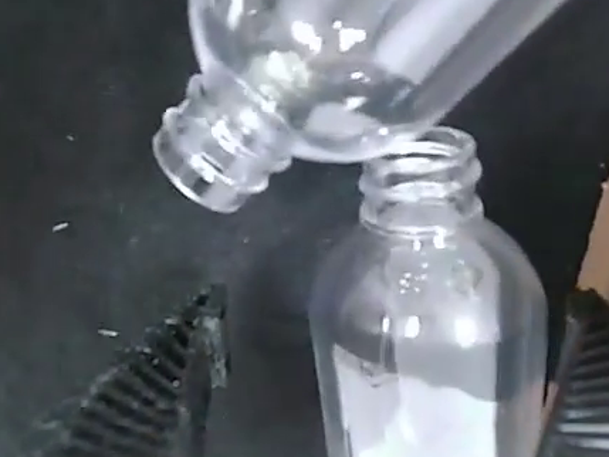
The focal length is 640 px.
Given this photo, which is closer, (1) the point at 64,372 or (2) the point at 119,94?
(2) the point at 119,94

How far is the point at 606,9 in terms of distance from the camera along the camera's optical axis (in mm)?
115

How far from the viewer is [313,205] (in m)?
0.133

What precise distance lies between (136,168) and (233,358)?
51 mm

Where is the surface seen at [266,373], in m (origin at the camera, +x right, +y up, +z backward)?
(-0.009, -0.034, -0.153)

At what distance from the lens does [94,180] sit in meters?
0.131

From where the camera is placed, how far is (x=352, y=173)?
12.9 centimetres

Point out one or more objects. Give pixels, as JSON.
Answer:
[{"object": "capless clear bottle", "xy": [430, 368]}]

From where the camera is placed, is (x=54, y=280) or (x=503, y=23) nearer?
(x=503, y=23)

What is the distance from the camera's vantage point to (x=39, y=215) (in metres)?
0.134

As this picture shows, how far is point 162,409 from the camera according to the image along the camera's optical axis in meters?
0.099

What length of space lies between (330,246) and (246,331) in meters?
0.029

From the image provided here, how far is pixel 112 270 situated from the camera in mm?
140

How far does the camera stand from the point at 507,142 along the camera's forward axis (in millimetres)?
126

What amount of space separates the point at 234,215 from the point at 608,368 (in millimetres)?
74

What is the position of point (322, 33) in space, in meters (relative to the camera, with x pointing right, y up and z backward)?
(0.002, 0.026, -0.085)
